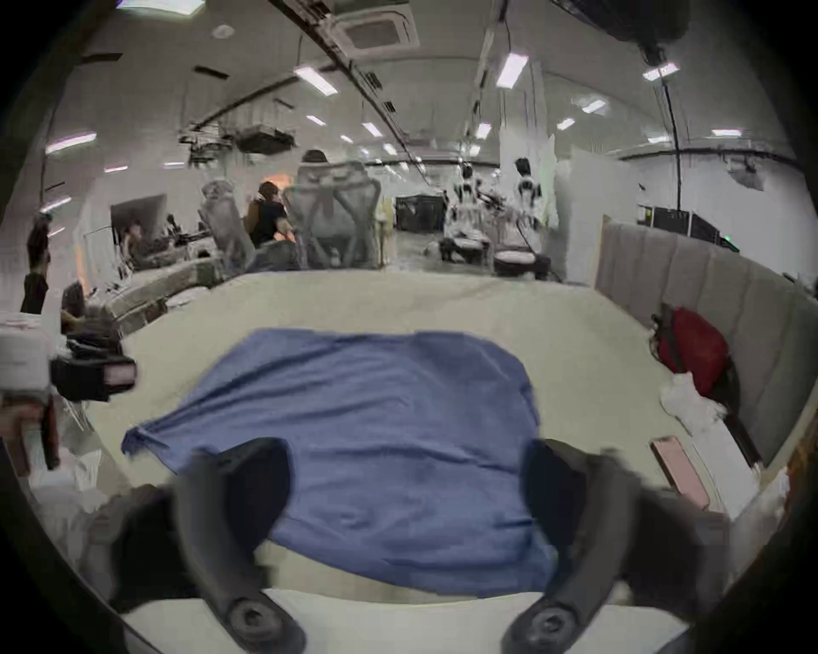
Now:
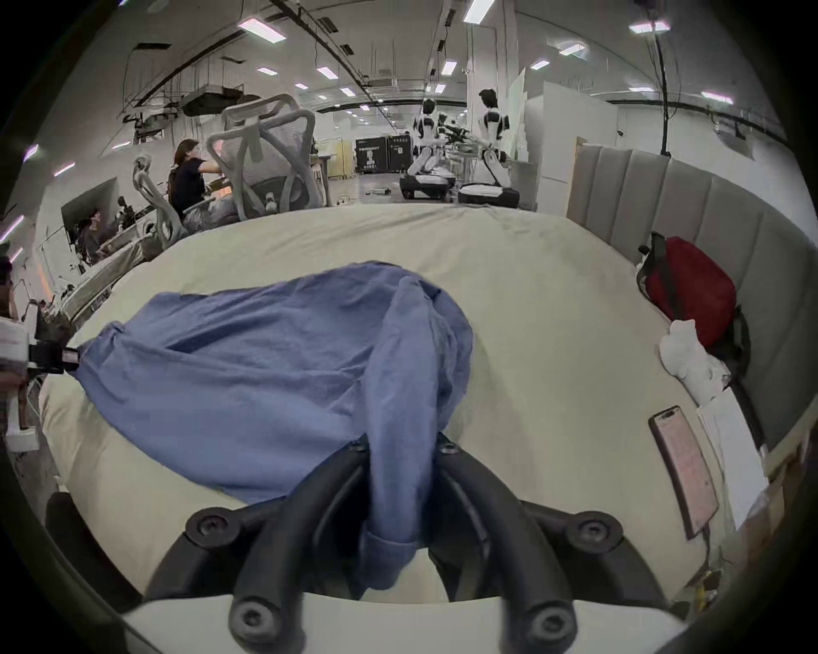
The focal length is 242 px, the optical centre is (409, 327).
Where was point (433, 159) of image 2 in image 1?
[470, 224]
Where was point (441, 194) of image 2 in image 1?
[476, 258]
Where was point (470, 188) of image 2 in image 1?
[506, 255]
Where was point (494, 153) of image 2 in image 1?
[528, 220]
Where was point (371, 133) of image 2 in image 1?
[409, 190]
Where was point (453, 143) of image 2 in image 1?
[490, 209]
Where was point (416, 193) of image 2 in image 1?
[453, 255]
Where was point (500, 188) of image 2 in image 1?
[533, 254]
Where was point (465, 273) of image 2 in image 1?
[520, 345]
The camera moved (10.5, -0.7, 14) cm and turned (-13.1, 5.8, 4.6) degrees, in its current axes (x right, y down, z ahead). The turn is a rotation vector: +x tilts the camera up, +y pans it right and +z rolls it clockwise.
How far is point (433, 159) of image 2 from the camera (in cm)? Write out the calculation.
Same point in image 1: (470, 224)
Lens distortion: too large to triangulate
Depth ≈ 306.2 cm
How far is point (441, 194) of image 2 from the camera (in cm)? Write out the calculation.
Same point in image 1: (476, 258)
Lens distortion: too large to triangulate
Depth ≈ 315.7 cm
